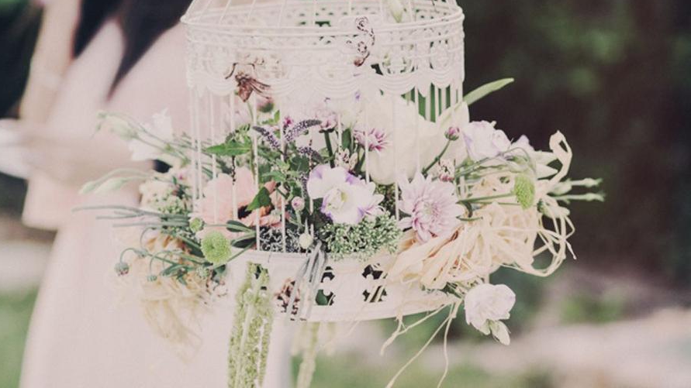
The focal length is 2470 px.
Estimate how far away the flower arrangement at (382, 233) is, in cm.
189.5
